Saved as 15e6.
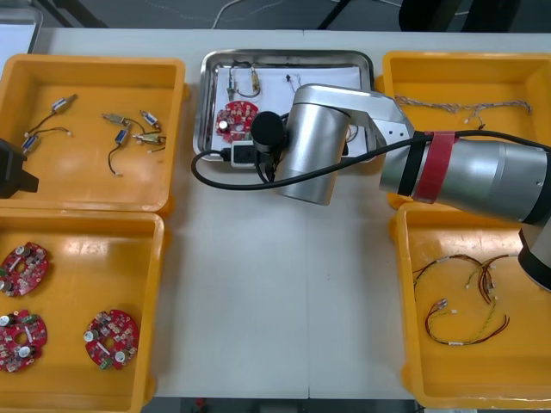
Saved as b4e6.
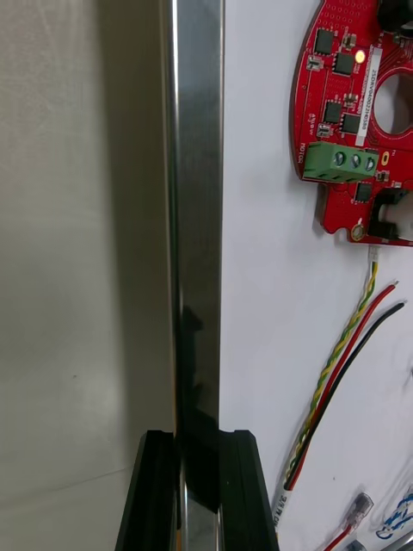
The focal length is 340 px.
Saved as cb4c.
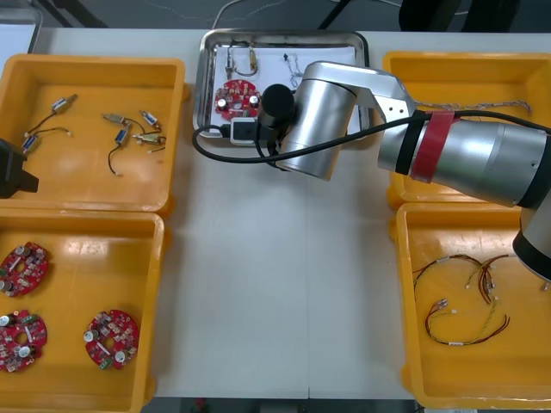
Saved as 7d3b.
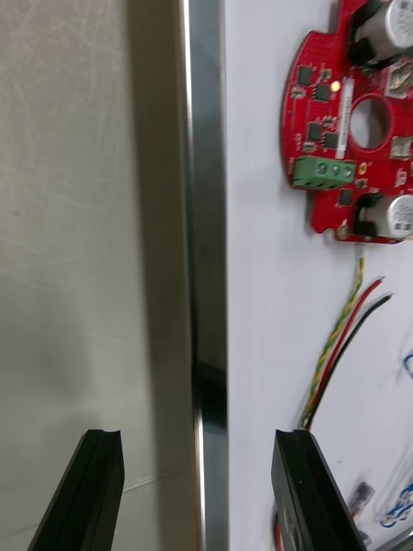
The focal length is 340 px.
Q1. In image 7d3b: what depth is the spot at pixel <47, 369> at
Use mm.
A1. 108 millimetres

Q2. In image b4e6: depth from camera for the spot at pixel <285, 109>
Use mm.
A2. 144 millimetres

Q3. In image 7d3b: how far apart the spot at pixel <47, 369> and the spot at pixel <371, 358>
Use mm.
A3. 161 millimetres

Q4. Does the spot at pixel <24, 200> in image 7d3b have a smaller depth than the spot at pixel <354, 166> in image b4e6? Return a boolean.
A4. true

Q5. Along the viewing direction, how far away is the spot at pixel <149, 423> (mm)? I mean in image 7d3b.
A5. 130 millimetres

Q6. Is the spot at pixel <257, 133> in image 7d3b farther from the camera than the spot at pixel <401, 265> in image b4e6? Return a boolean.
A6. false

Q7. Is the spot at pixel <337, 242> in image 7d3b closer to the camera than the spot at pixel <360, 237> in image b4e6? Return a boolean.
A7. true

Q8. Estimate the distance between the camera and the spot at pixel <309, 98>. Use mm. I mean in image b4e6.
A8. 143 millimetres

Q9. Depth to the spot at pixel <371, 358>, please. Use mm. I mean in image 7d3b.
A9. 183 millimetres

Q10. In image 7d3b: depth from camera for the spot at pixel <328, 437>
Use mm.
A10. 182 millimetres

